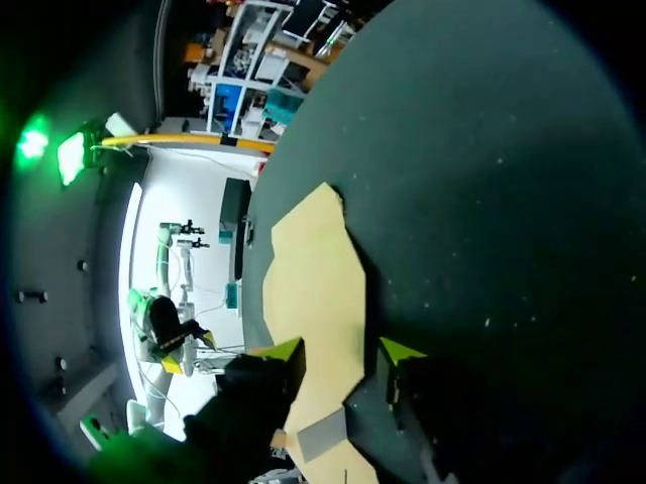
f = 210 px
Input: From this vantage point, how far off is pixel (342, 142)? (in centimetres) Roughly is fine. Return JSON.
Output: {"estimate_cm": 17}
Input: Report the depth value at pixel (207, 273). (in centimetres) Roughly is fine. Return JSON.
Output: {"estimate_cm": 268}
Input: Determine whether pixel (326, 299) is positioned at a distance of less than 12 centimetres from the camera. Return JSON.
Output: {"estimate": false}
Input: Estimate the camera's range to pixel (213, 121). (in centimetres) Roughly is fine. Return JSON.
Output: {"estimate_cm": 237}
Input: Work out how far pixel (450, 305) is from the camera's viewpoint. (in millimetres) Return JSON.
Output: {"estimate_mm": 79}
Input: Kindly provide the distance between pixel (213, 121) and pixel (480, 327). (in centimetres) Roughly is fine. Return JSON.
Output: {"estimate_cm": 377}
